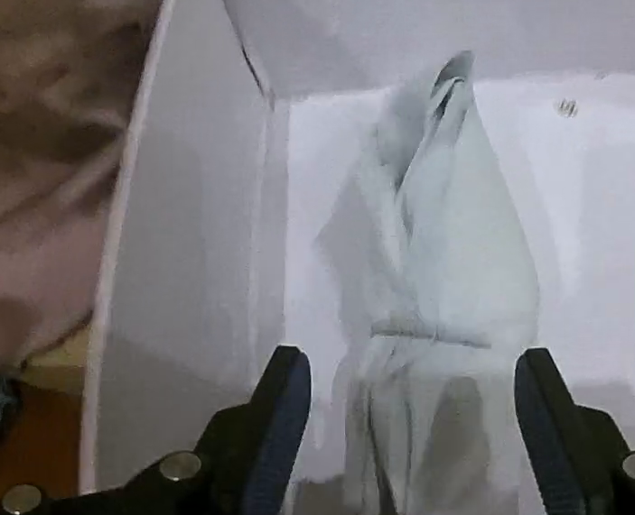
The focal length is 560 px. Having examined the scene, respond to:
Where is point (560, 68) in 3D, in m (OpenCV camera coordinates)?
(0.118, -0.093, 0.243)

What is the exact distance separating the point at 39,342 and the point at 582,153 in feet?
1.631

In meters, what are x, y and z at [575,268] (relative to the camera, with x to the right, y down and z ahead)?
(0.110, 0.006, 0.221)

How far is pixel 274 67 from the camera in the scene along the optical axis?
9.97 inches

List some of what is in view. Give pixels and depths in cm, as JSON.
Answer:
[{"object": "white box", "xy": [167, 222], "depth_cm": 17.1}]

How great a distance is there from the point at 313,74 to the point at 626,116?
0.155m

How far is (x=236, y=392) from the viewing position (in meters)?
0.214

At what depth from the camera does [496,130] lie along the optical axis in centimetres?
24.8

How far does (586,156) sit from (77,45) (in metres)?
0.331

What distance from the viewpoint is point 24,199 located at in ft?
1.662

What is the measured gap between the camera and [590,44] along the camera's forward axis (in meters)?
0.226

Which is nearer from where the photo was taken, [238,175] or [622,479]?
[622,479]

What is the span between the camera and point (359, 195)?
0.826 feet

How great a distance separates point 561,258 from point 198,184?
15.2 cm

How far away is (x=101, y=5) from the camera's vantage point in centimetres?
32.1

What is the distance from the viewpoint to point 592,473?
75 mm

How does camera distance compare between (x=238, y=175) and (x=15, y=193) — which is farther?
(x=15, y=193)

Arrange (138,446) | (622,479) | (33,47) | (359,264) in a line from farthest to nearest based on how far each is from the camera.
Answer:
(33,47) > (359,264) > (138,446) > (622,479)
